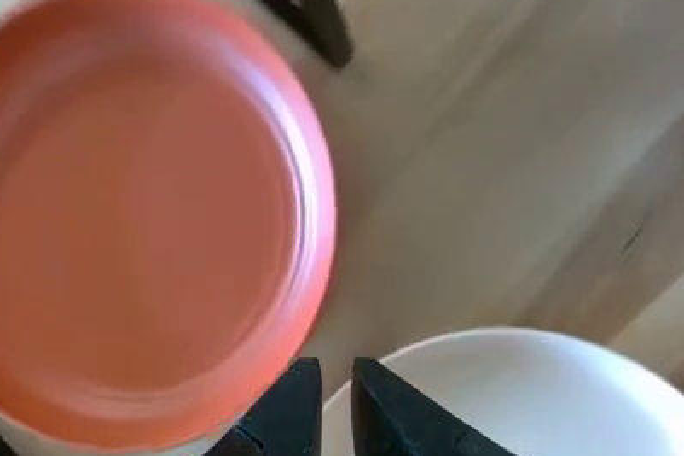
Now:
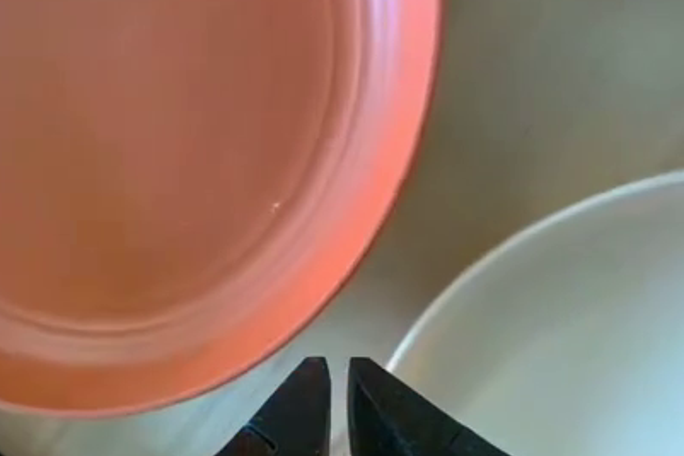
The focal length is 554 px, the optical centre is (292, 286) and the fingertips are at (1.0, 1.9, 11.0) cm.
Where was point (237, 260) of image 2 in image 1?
[220, 355]
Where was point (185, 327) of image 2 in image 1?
[182, 397]
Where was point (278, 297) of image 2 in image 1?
[243, 380]
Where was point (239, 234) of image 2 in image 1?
[223, 342]
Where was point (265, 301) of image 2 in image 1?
[234, 387]
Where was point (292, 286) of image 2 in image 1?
[252, 373]
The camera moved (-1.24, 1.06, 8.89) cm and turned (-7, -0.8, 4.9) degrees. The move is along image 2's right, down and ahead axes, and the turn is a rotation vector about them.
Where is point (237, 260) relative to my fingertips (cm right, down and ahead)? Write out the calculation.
Same point in image 1: (220, 355)
Lens distortion: small
With the camera's turn undone = (220, 355) rotated by (7, 0.8, -4.9) degrees = (232, 292)
Disparity in y = 292 - 260 = 32 px
Pixels from centre = 292 - 286 = 6 px
Depth = (focal length * move down - pixels from centre * move ahead) / disparity = (554 * 1.06 - 6 * 8.89) / 32 = (587.24 - 53.34) / 32 = 533.9 / 32 = 16.7 cm
Right of the camera = (x - centre x) * depth / focal length = (237 - 292) * 16.7 / 554 = -1.7 cm
Down from the camera = (y - centre y) * depth / focal length = (260 - 286) * 16.7 / 554 = -0.8 cm
Offset = (right, down, depth) - fingertips = (-1.7, -0.8, 16.7) - (1.0, 1.9, 11.0) = (-2.7, -2.7, 5.7) cm
Would closing now pinch that exact spot? no
